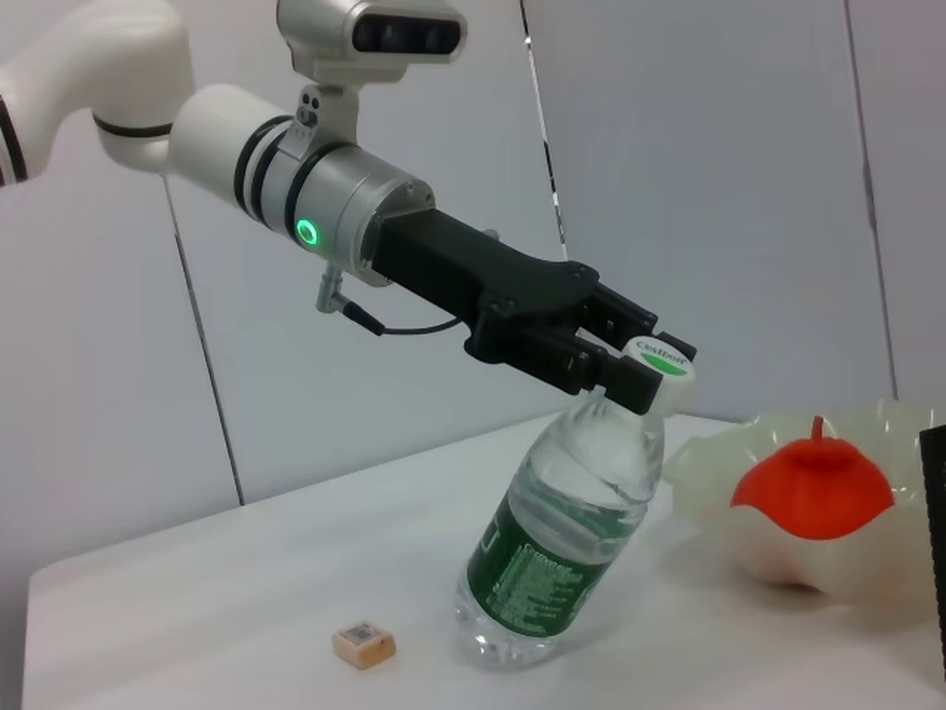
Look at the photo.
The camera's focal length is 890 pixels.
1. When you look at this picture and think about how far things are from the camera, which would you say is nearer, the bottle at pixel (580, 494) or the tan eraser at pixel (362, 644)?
bottle
